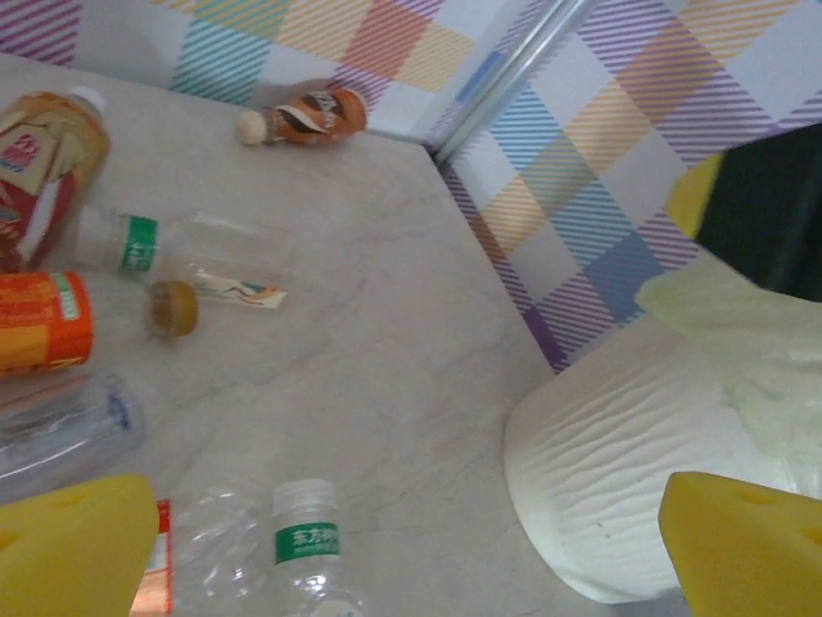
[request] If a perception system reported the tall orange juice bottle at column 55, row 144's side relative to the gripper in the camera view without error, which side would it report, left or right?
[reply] left
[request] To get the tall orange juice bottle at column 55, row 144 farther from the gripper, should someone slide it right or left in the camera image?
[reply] left
